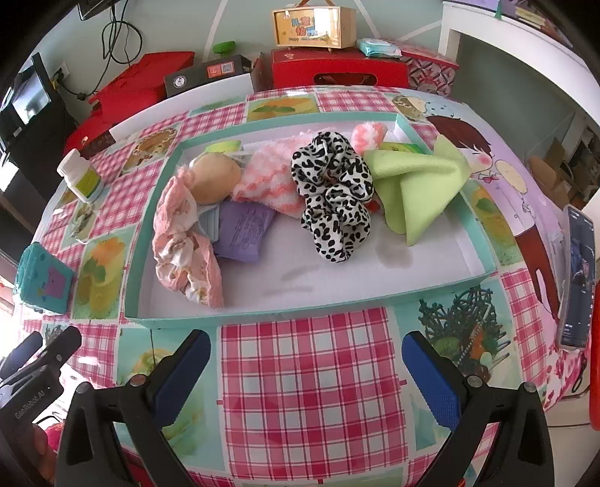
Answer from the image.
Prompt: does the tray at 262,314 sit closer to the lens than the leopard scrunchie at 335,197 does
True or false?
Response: true

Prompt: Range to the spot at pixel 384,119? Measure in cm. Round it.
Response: approximately 24 centimeters

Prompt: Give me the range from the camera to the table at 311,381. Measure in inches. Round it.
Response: approximately 5 inches

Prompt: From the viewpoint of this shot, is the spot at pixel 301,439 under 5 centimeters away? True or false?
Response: false

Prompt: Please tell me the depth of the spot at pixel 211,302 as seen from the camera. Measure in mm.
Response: approximately 153 millimeters

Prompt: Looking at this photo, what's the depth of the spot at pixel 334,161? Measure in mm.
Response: approximately 148 millimeters

